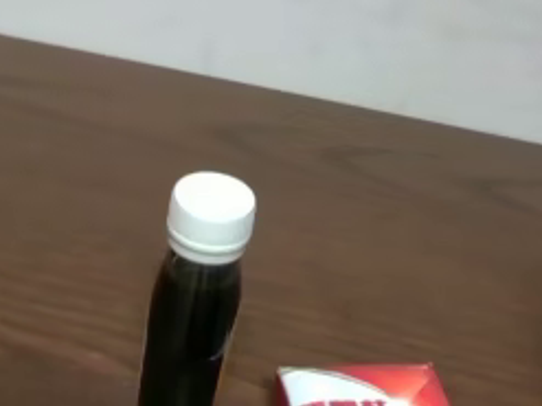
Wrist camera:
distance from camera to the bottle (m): 0.250
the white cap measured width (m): 0.028
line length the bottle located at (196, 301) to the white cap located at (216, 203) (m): 0.037
